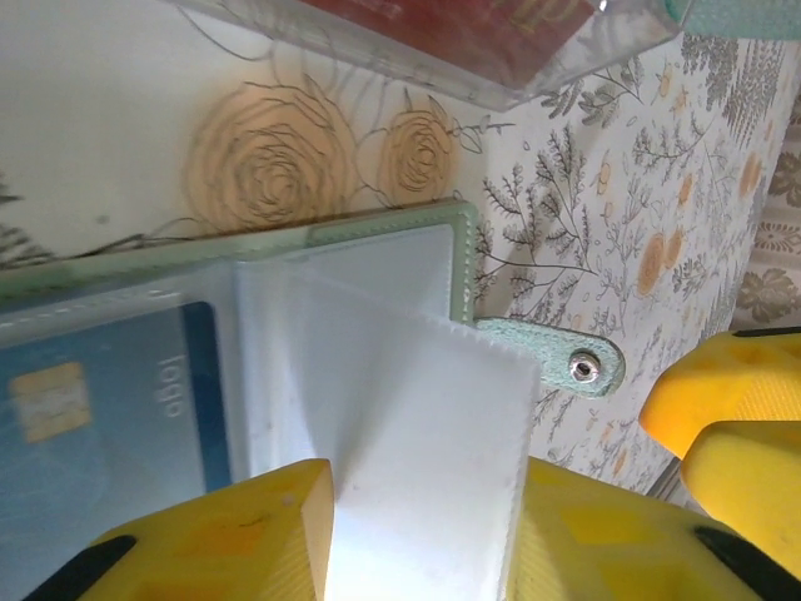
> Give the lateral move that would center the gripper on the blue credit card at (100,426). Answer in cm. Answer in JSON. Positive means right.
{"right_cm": -5}
